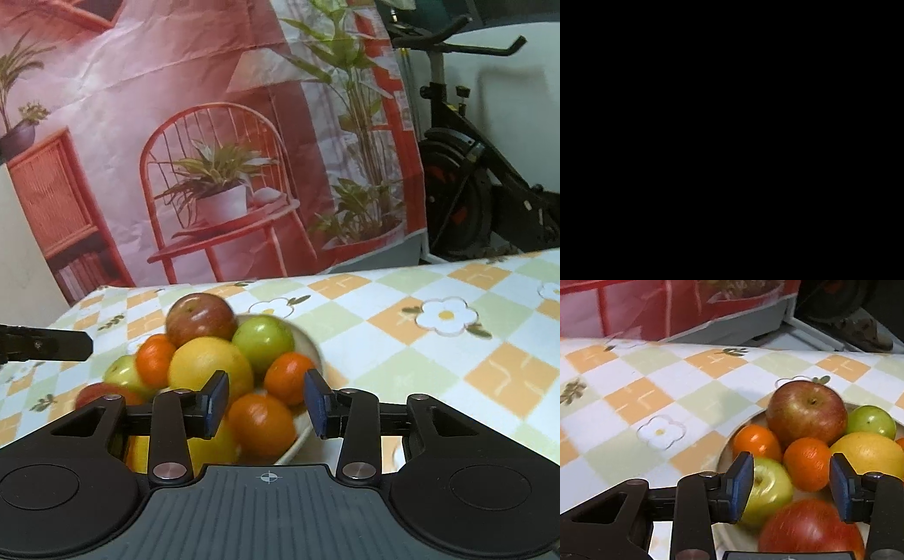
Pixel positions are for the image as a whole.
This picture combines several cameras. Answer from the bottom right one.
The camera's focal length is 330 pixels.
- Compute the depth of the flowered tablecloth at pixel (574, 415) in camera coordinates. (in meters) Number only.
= 0.312
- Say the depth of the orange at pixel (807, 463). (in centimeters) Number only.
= 22.0
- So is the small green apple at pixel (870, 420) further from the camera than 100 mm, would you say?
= Yes.
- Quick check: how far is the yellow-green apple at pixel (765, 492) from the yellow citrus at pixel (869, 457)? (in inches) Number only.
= 3.0
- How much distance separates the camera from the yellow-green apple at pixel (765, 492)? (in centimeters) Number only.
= 21.1
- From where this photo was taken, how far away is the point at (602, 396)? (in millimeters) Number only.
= 334
